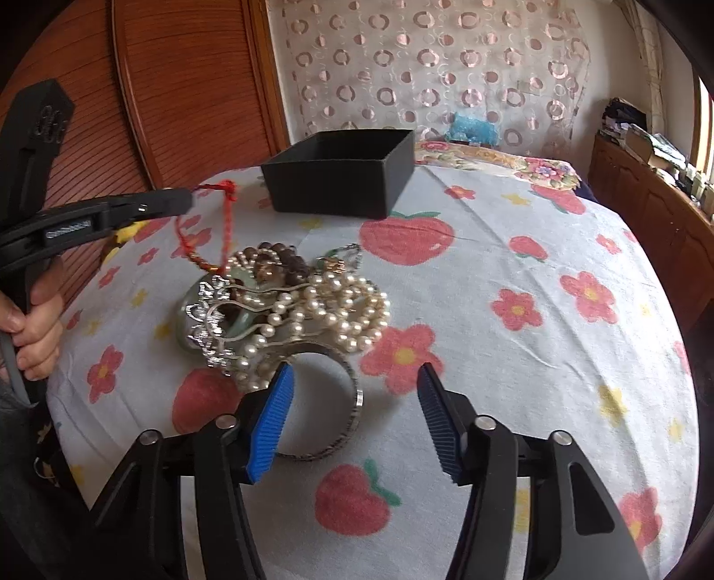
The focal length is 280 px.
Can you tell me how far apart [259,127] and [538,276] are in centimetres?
138.9

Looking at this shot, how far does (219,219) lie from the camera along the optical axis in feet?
0.951

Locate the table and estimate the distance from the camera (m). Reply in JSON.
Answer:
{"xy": [536, 268], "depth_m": 0.175}

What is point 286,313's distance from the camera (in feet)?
0.512

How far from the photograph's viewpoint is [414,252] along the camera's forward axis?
0.201m

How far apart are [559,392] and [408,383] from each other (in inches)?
3.34

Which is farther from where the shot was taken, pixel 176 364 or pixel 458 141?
pixel 458 141

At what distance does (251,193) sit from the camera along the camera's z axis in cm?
32.8

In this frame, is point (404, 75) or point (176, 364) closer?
point (176, 364)

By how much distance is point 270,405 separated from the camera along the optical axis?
0.087 meters

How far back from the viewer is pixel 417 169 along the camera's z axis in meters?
0.317

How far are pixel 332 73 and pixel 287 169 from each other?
209.6cm

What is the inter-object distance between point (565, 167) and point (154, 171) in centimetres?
169.2

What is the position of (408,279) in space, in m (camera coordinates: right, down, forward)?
(0.036, -0.014, 0.181)

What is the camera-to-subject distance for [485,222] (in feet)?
0.722

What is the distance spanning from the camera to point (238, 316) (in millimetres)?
154

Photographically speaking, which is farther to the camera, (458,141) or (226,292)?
(458,141)

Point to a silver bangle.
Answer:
(339, 402)

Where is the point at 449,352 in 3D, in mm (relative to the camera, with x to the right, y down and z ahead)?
(50, 28, 140)

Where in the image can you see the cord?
(226,210)
